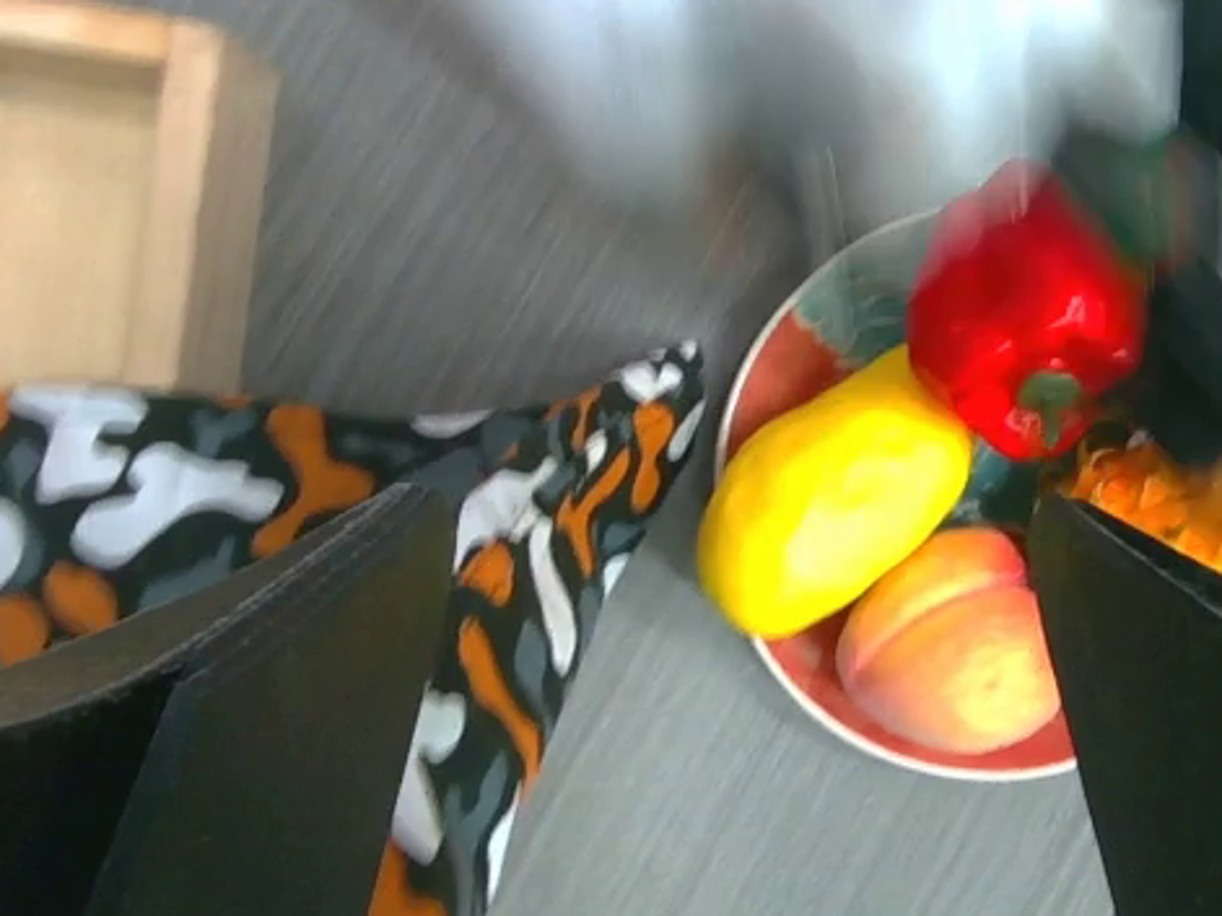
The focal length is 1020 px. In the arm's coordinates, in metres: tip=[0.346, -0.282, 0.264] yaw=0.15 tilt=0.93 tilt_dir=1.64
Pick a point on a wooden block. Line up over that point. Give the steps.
Wooden block: at (86, 146)
Going straight down, the gripper lands at: (679, 465)
Error right in the picture ≈ -0.211 m
Error up in the picture ≈ 0.114 m
Picture right, in the arm's axes = (cos(yaw), sin(yaw)) = (cos(0.15), sin(0.15)) = (0.989, 0.149)
Picture up, in the arm's axes = (-sin(yaw), cos(yaw)) = (-0.149, 0.989)
Move = error right × picture right + error up × picture up = -0.211 × (0.989, 0.149) + 0.114 × (-0.149, 0.989) = (-0.226, 0.081) m
New position = tip + move = (0.346, -0.282) + (-0.226, 0.081) = (0.120, -0.201) m
Length of the move = √((-0.226)² + 0.081²) = 0.240 m
Lined up before the move (within 0.02 m)? 0.240 ≥ 0.02, so no
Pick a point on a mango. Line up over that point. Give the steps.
Mango: at (834, 494)
Going straight down, the gripper lands at: (679, 465)
Error right in the picture ≈ 0.048 m
Error up in the picture ≈ -0.008 m
Picture right, in the arm's axes = (cos(yaw), sin(yaw)) = (cos(0.15), sin(0.15)) = (0.989, 0.149)
Picture up, in the arm's axes = (-sin(yaw), cos(yaw)) = (-0.149, 0.989)
Move = error right × picture right + error up × picture up = 0.048 × (0.989, 0.149) + (-0.008) × (-0.149, 0.989) = (0.049, -0.001) m
New position = tip + move = (0.346, -0.282) + (0.049, -0.001) = (0.395, -0.283) m
Length of the move = √(0.049² + (-0.001)²) = 0.049 m
Lined up before the move (within 0.02 m)? 0.049 ≥ 0.02, so no
